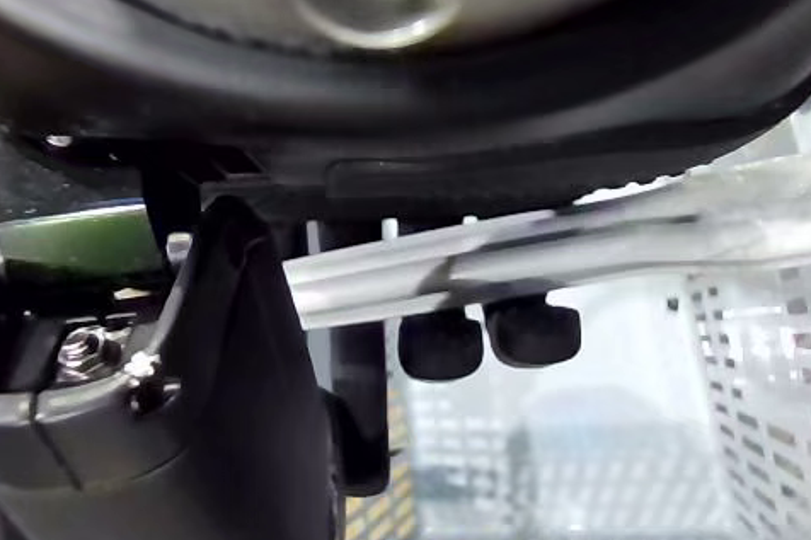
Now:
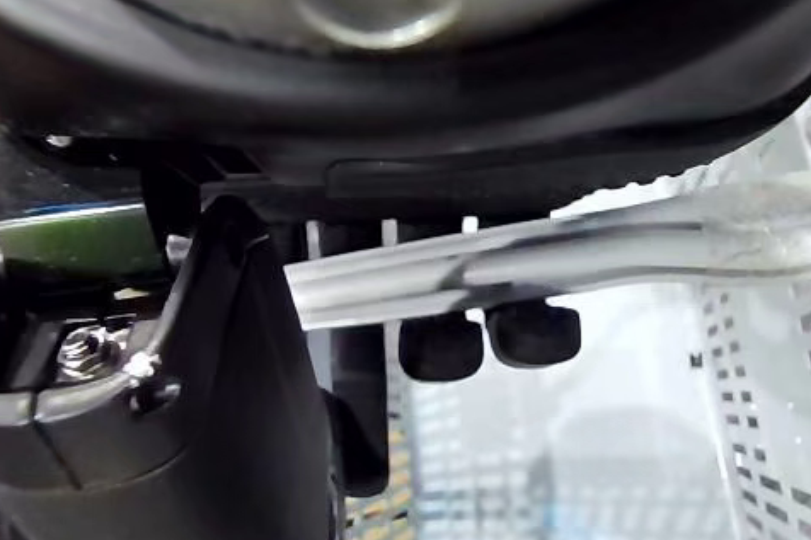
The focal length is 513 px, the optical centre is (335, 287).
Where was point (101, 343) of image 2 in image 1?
on the gripper
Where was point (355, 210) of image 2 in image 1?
on the gripper
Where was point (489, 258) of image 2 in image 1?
moved
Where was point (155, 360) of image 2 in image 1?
on the gripper
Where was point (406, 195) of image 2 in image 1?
on the gripper
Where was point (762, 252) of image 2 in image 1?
moved
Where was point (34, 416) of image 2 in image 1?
on the gripper
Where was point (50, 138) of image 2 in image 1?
on the gripper
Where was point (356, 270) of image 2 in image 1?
moved
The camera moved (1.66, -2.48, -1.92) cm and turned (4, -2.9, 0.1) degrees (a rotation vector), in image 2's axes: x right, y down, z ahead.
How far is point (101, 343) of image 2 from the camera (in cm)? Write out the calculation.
Same point in image 1: it moves with the camera, so can't triangulate
Depth by eye ≈ 5.5 cm
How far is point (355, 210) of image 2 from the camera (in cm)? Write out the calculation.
Same point in image 1: it moves with the camera, so can't triangulate
Depth by eye ≈ 8.6 cm
